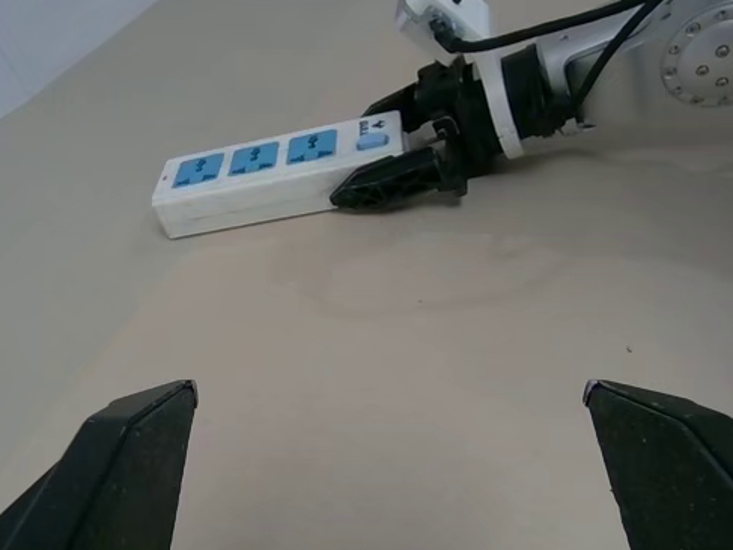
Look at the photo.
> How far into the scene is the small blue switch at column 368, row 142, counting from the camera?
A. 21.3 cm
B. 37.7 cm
B
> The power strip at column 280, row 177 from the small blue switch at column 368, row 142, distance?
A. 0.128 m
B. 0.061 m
B
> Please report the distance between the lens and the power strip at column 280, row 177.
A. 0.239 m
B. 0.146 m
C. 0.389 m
C
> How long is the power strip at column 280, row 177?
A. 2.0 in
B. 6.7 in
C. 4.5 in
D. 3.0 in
B
